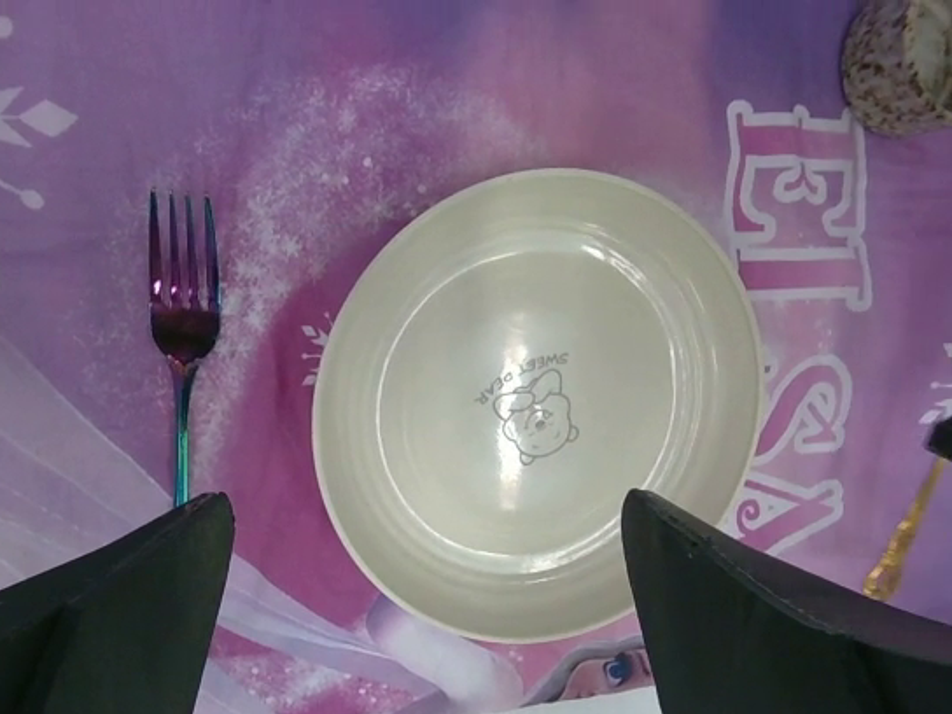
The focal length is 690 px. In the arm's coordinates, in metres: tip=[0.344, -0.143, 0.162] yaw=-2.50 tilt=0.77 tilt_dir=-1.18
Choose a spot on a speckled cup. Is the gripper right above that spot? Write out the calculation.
Speckled cup: at (907, 65)
Where the gripper would land: (353, 428)
Offset right in the image ~ 0.230 m
Offset up in the image ~ 0.147 m
Image right, in the arm's axes = (cos(yaw), sin(yaw)) = (cos(-2.50), sin(-2.50)) = (-0.801, -0.598)
Image up, in the arm's axes = (-sin(yaw), cos(yaw)) = (0.598, -0.801)
Move = offset right * image right + offset up * image up = 0.230 * (-0.801, -0.598) + 0.147 * (0.598, -0.801) = (-0.096, -0.255) m
New position = tip + move = (0.344, -0.143) + (-0.096, -0.255) = (0.248, -0.398) m
Length of the move = sqrt((-0.096)**2 + (-0.255)**2) = 0.272 m
Lined up (within 0.02 m)? 0.272 >= 0.02, so no
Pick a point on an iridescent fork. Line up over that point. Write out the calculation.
Iridescent fork: at (184, 296)
Where the gripper would land: (353, 428)
Offset right in the image ~ -0.063 m
Offset up in the image ~ 0.052 m
Image right, in the arm's axes = (cos(yaw), sin(yaw)) = (cos(-2.50), sin(-2.50)) = (-0.801, -0.598)
Image up, in the arm's axes = (-sin(yaw), cos(yaw)) = (0.598, -0.801)
Move = offset right * image right + offset up * image up = -0.063 * (-0.801, -0.598) + 0.052 * (0.598, -0.801) = (0.082, -0.004) m
New position = tip + move = (0.344, -0.143) + (0.082, -0.004) = (0.426, -0.147) m
Length of the move = sqrt(0.082**2 + (-0.004)**2) = 0.082 m
Lined up before the move (within 0.02 m)? 0.082 >= 0.02, so no
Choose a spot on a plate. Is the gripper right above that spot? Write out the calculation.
Plate: at (545, 354)
Where the gripper would land: (353, 428)
Offset right in the image ~ 0.085 m
Offset up in the image ~ 0.028 m
Image right, in the arm's axes = (cos(yaw), sin(yaw)) = (cos(-2.50), sin(-2.50)) = (-0.801, -0.598)
Image up, in the arm's axes = (-sin(yaw), cos(yaw)) = (0.598, -0.801)
Move = offset right * image right + offset up * image up = 0.085 * (-0.801, -0.598) + 0.028 * (0.598, -0.801) = (-0.051, -0.073) m
New position = tip + move = (0.344, -0.143) + (-0.051, -0.073) = (0.293, -0.216) m
Length of the move = sqrt((-0.051)**2 + (-0.073)**2) = 0.089 m
Lined up (within 0.02 m)? 0.089 >= 0.02, so no
